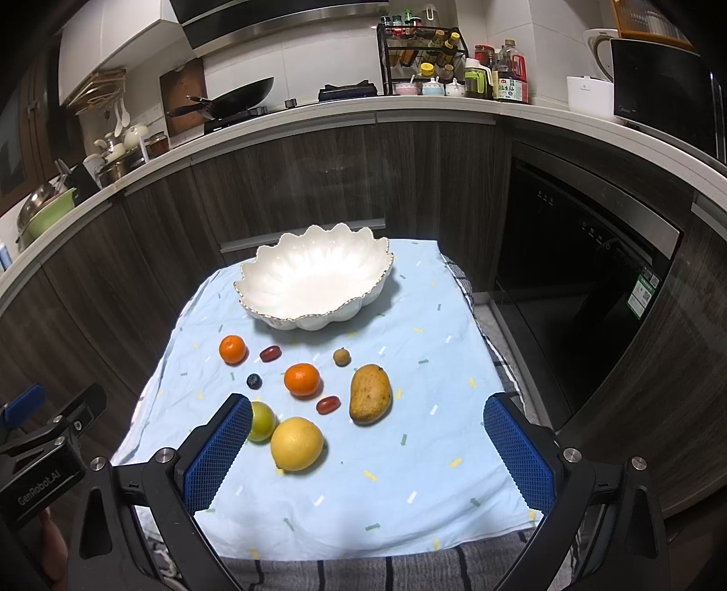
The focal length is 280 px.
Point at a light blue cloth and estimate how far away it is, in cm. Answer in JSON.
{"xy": [409, 455], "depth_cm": 27.7}
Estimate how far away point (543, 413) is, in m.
0.68
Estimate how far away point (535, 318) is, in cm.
71.8
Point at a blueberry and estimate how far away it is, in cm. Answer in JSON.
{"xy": [254, 381], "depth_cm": 36.1}
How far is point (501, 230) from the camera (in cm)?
84.4
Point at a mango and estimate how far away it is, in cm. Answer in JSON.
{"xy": [370, 393], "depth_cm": 31.2}
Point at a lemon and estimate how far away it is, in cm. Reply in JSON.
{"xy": [296, 443], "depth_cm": 25.5}
